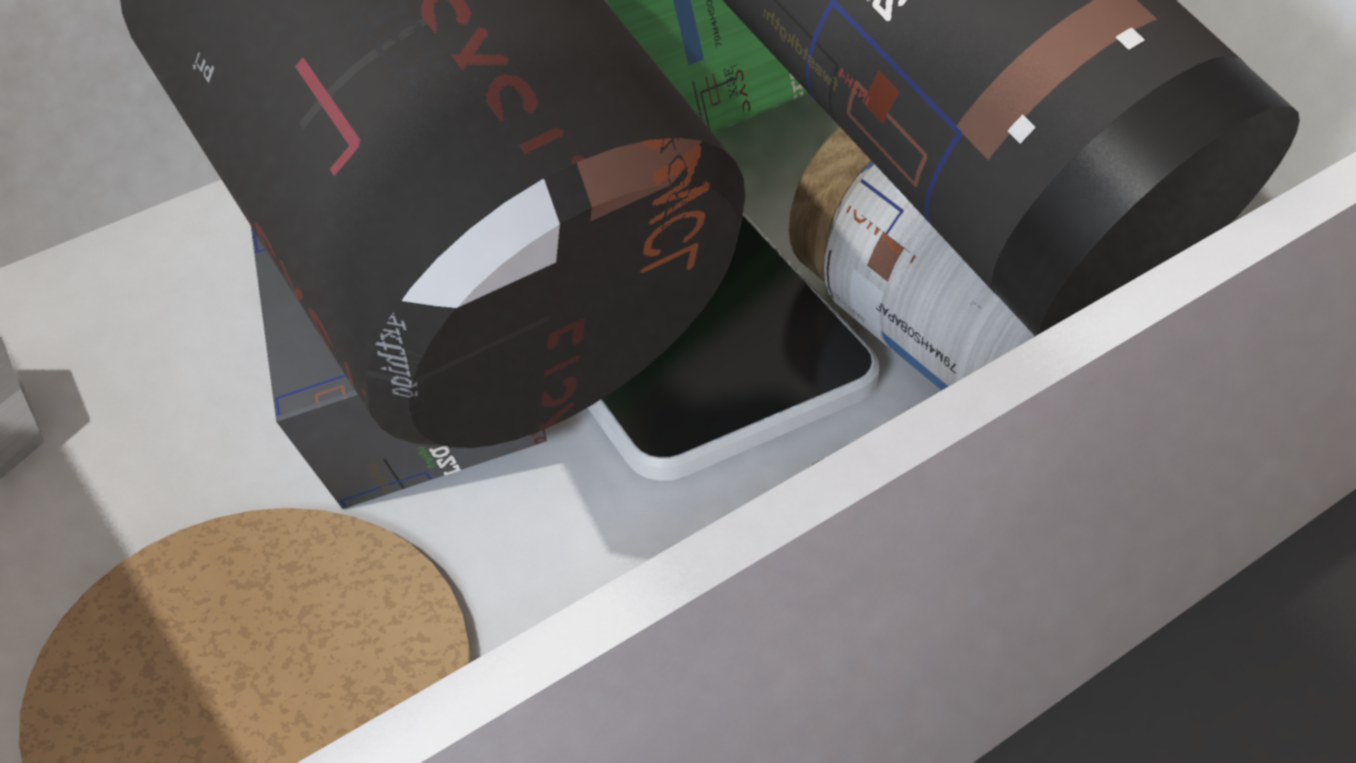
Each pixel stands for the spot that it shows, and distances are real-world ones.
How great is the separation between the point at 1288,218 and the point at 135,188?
1.098 feet

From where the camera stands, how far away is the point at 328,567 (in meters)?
0.375

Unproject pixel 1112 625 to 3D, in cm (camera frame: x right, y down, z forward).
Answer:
(9.7, 5.4, 34.6)

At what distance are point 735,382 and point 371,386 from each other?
0.139 metres

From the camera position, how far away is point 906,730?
0.308 meters

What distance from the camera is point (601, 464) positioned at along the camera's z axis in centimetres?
40.3

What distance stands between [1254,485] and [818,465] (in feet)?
0.489

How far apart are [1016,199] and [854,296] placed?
102mm

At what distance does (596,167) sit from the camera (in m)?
0.277

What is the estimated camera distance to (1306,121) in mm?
419

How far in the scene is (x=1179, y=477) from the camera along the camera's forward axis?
12.50 inches

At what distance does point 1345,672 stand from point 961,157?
15.4 cm

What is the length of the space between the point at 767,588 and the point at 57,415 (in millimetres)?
255

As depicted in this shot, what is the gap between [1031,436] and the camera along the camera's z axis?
0.264 metres

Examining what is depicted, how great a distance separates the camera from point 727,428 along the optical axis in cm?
40.0

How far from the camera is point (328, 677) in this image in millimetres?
353

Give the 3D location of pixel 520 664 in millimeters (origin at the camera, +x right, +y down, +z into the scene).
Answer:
(-22, 40, 220)

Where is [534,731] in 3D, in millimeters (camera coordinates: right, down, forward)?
(-21, 50, 222)

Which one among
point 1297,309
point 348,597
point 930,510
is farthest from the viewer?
point 348,597

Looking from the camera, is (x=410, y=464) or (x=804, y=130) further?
(x=804, y=130)

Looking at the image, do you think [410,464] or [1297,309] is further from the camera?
[410,464]

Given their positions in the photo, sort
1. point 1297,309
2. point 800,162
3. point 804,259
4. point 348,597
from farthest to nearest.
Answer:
point 800,162 → point 804,259 → point 348,597 → point 1297,309
